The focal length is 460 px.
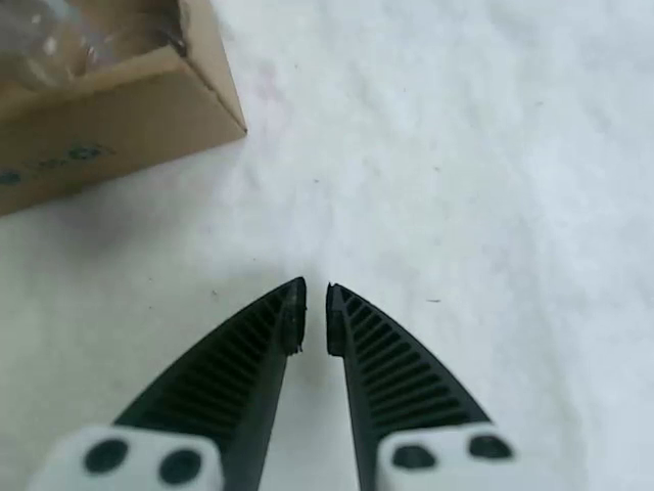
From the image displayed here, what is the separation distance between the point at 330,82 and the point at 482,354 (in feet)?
0.412

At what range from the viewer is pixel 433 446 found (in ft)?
0.248

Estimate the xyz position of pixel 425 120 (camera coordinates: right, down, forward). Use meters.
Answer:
(0.037, -0.051, 0.189)

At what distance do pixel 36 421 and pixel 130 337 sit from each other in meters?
0.050

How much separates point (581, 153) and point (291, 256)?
12.2 cm

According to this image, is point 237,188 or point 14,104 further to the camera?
point 237,188

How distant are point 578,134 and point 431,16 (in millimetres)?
78

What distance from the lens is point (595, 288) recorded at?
0.579 ft

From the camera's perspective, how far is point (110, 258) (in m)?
0.189

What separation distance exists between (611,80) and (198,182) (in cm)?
17.3

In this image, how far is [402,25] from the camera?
0.195m

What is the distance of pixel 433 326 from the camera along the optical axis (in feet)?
0.576

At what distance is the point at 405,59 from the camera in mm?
193

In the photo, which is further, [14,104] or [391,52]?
[391,52]

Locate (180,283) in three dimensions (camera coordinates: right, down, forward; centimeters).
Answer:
(-6.3, 1.5, 18.6)

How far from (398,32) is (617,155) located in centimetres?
10.2

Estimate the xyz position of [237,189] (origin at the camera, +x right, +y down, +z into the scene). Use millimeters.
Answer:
(-41, -23, 190)

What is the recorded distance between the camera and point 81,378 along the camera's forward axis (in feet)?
0.603

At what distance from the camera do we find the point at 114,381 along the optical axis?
18.3 centimetres

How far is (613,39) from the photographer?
18.9cm
